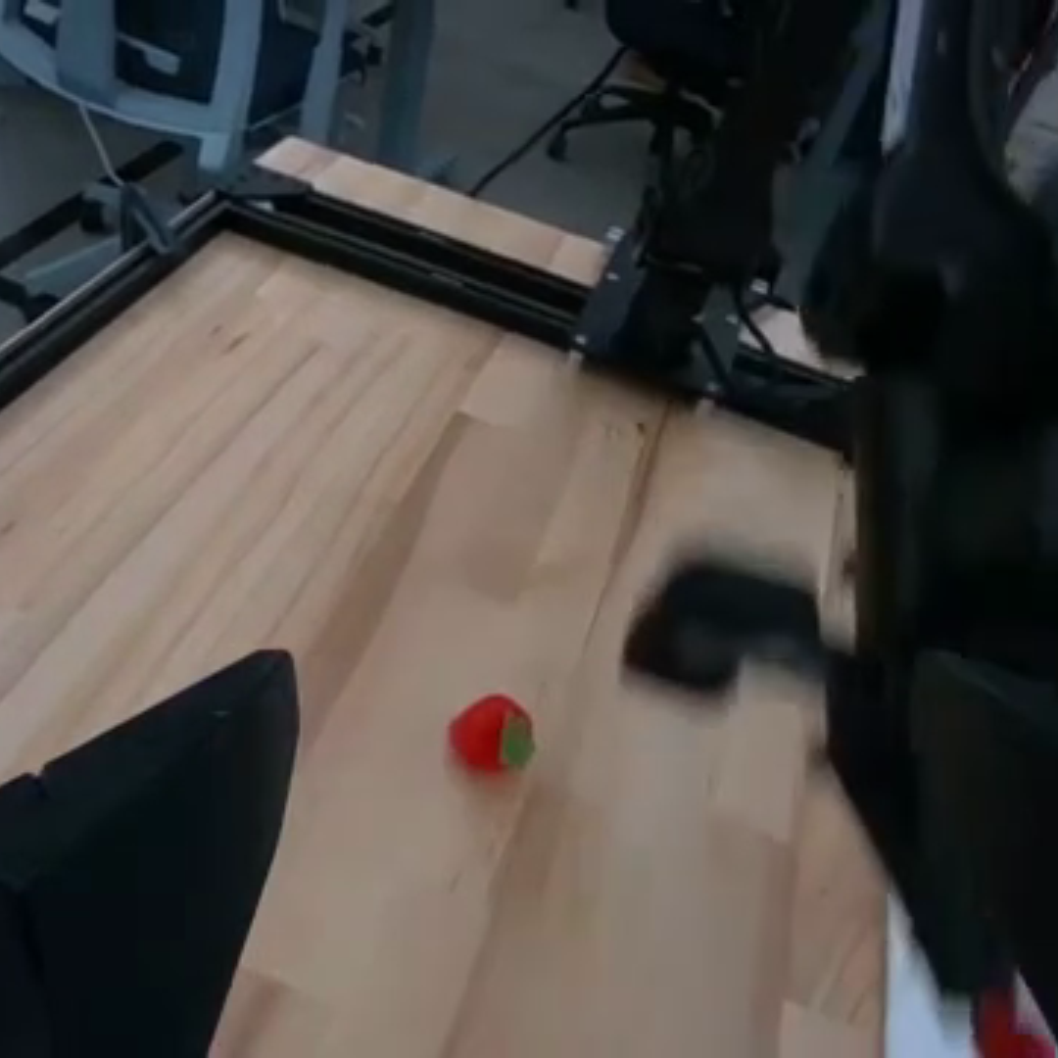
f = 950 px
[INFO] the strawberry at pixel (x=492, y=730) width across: 4 centimetres.
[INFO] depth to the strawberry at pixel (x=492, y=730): 47 centimetres.
